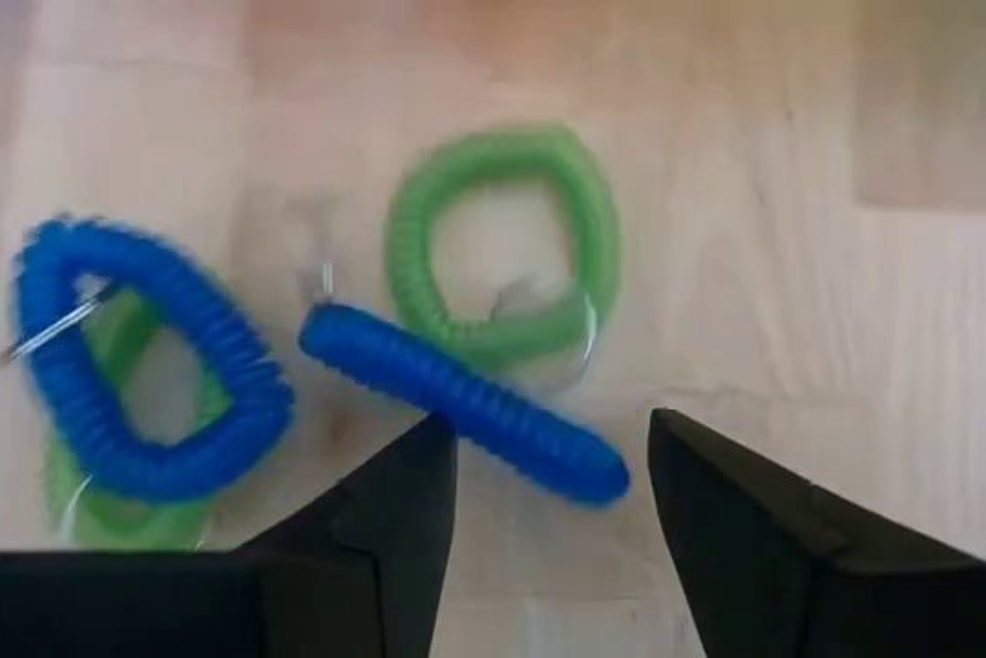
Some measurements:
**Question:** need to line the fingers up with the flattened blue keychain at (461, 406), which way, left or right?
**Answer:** That's left.

